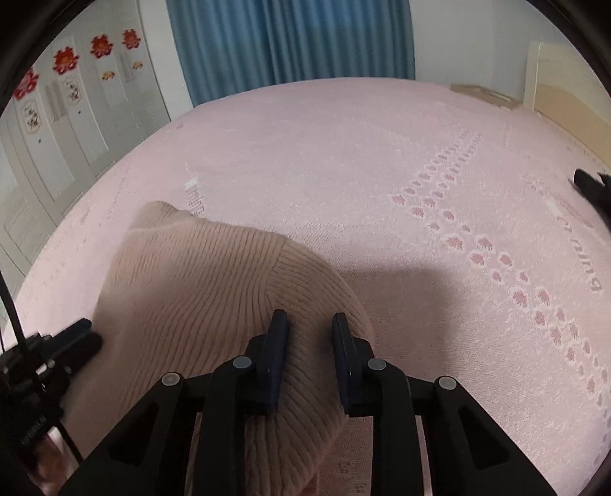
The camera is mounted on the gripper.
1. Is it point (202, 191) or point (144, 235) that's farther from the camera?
point (202, 191)
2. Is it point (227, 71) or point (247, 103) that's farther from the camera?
point (227, 71)
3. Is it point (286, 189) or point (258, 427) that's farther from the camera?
point (286, 189)
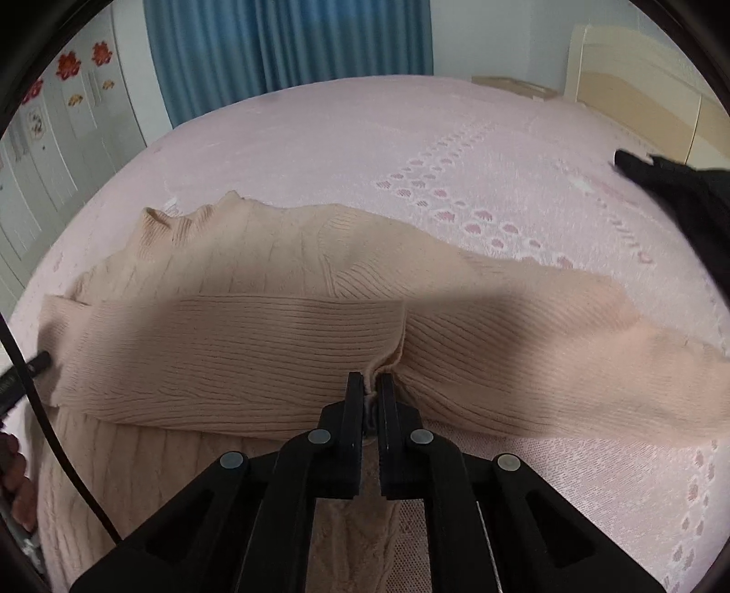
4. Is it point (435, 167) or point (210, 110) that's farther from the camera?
point (210, 110)
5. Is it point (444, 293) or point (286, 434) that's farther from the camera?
point (444, 293)
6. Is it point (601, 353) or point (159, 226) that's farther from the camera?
point (159, 226)
